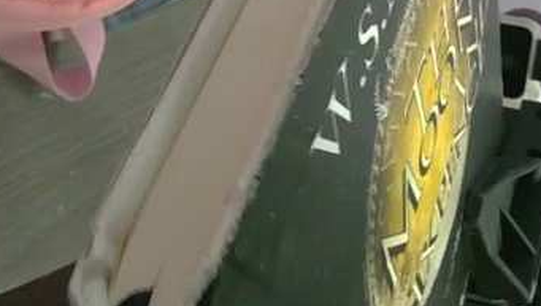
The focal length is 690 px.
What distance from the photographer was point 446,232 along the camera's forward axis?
0.194 m

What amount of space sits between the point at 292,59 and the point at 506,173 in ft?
0.679

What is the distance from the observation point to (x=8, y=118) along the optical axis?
434 mm

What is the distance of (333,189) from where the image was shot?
9.7 centimetres

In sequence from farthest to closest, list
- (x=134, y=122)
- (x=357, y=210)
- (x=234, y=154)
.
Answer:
(x=134, y=122)
(x=357, y=210)
(x=234, y=154)

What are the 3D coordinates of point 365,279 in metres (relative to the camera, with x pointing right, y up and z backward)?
(0.017, -0.022, -0.118)

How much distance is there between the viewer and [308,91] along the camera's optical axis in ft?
0.279

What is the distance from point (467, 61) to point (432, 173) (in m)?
0.043

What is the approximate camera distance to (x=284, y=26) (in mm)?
84

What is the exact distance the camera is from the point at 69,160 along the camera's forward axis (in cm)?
47.3

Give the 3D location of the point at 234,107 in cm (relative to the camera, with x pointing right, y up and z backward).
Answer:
(-0.4, 0.5, -8.0)

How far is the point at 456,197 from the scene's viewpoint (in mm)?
204

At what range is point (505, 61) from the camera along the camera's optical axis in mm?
356

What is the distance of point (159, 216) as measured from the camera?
76 millimetres

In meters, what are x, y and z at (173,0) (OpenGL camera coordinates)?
(-0.069, 0.114, -0.533)

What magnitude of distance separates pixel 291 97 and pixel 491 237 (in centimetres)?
19.7

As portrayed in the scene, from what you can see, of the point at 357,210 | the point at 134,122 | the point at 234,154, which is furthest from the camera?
the point at 134,122

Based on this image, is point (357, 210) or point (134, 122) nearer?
point (357, 210)

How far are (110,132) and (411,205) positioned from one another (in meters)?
0.384

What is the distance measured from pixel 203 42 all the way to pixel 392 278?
0.073 meters
